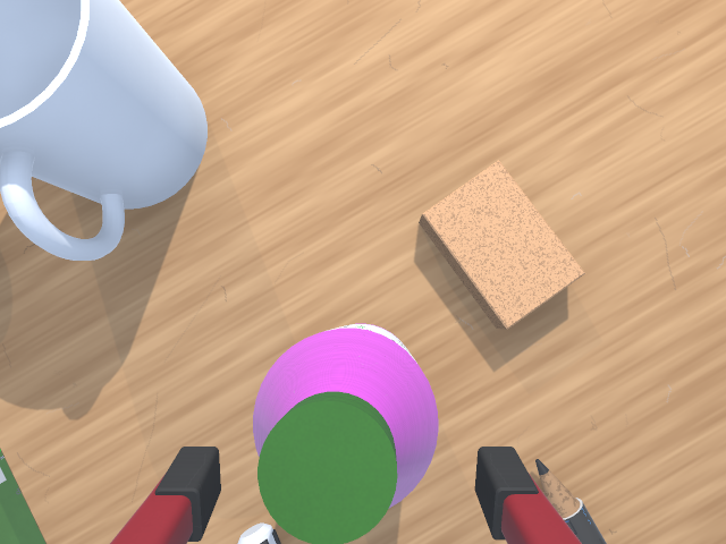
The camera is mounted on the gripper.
which direction should the robot hand go, and how much, to face the box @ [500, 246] straight on -> Slide 7 centimeters right and 4 centimeters up.
The mug, left of the hand or right of it? -> Left for the mug.
Where is the bottle relative to my fingertips, in my own frame? -> It's 0 centimeters left, 2 centimeters up and 2 centimeters back.
